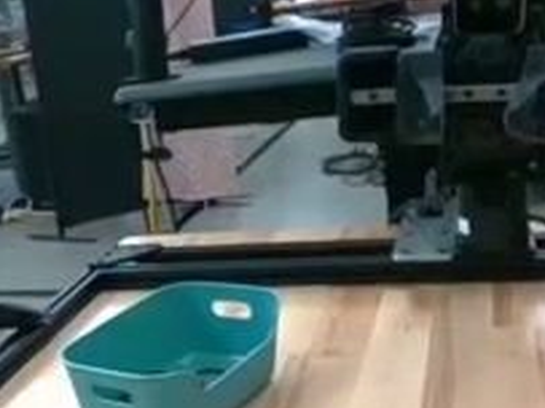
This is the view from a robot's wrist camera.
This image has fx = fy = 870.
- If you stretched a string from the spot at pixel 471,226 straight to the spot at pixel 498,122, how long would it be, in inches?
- 7.5 inches
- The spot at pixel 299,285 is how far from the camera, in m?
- 0.799 meters
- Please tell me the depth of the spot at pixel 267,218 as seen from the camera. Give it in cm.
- 380.6 centimeters
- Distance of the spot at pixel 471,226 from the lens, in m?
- 0.780 meters
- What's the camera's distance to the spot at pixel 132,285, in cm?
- 83.6 centimeters
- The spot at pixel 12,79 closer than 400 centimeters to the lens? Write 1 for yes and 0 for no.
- 0
